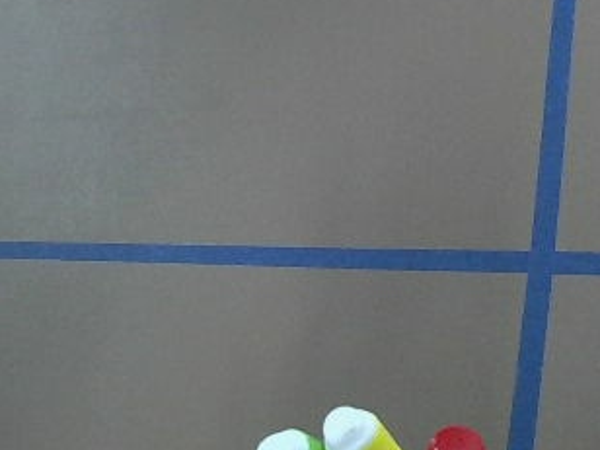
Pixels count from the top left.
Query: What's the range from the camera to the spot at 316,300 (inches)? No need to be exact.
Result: 17 in
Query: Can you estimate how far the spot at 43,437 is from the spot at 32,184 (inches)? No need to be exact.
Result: 6 in
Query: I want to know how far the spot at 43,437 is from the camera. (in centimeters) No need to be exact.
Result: 44 cm
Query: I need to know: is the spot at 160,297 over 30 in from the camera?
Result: no
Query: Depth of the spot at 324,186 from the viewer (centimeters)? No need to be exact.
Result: 45 cm
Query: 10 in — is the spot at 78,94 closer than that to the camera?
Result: no
